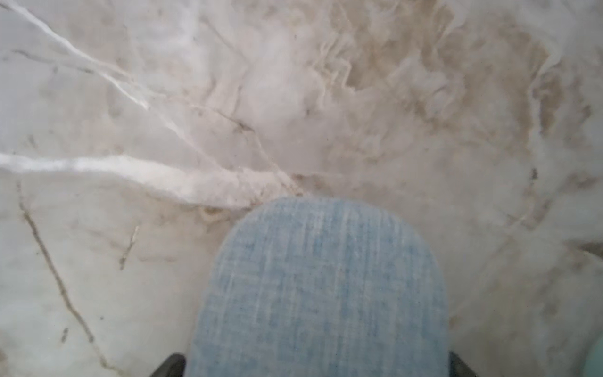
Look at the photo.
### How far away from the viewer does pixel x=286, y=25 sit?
0.120 metres

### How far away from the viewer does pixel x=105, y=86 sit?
0.119 metres

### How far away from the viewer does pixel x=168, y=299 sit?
0.104 metres

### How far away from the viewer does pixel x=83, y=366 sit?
0.101 metres

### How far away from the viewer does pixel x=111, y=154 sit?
0.114 metres

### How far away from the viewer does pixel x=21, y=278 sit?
0.107 metres

